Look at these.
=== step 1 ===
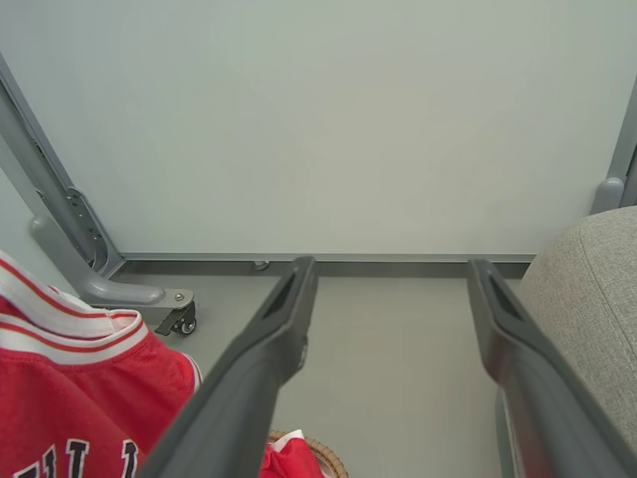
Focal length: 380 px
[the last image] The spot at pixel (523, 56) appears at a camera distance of 0.463 m.
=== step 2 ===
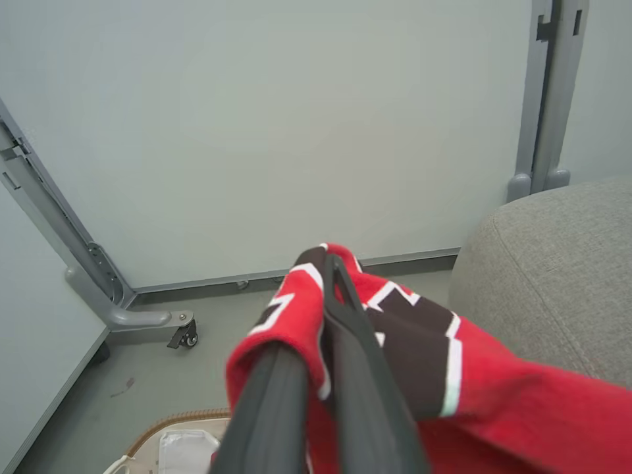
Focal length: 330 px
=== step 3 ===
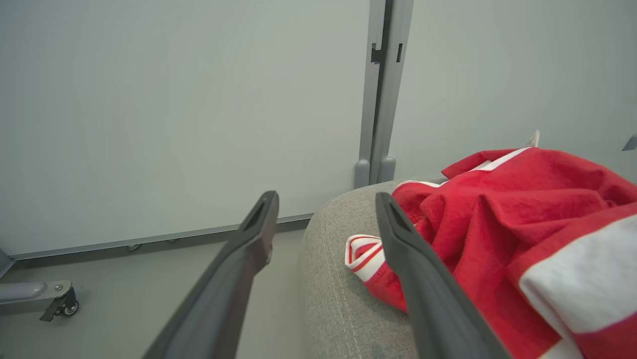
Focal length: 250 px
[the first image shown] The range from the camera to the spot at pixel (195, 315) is 0.790 m.
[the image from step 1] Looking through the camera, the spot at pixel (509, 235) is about 0.628 m away.
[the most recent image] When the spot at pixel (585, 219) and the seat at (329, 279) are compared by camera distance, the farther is the seat at (329, 279).
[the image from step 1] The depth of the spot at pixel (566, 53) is 0.448 m.
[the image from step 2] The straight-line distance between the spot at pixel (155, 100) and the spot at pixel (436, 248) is 0.644 m.
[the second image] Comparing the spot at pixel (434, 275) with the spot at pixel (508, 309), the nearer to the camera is the spot at pixel (508, 309).
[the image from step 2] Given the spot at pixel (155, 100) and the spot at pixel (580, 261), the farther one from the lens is the spot at pixel (155, 100).
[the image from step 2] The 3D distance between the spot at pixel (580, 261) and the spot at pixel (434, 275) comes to 0.507 m.
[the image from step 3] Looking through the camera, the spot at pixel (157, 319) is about 0.530 m away.
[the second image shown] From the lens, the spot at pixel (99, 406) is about 0.660 m away.
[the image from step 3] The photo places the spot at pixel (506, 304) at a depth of 0.133 m.
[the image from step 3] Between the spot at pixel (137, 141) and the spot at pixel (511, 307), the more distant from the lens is the spot at pixel (137, 141).
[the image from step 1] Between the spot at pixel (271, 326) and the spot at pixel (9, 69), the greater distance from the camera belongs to the spot at pixel (9, 69).
